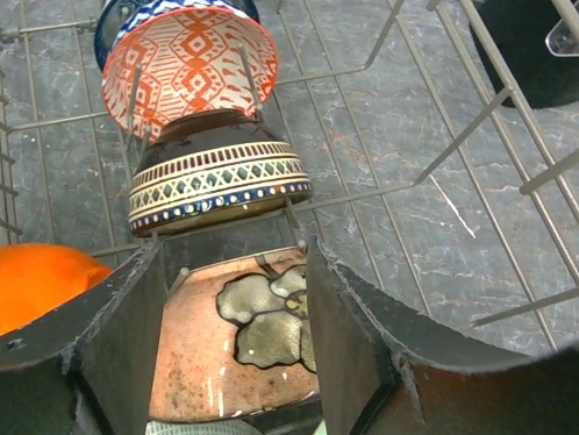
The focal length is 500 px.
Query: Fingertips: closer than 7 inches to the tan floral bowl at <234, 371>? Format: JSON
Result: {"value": true}
